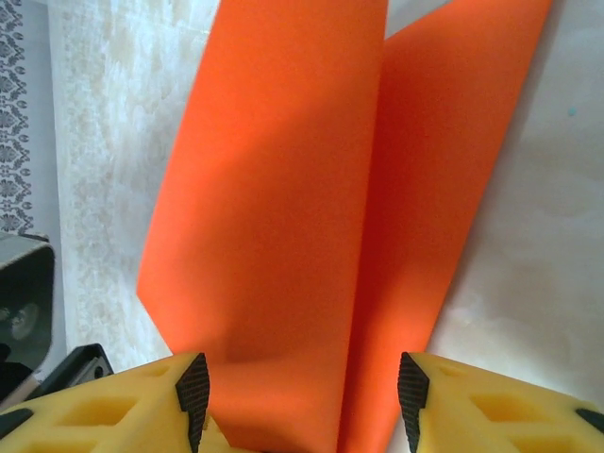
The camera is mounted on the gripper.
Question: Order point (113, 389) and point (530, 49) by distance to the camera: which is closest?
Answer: Point (113, 389).

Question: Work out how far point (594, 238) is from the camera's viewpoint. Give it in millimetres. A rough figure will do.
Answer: 86 mm.

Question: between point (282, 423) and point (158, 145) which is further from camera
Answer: Point (158, 145).

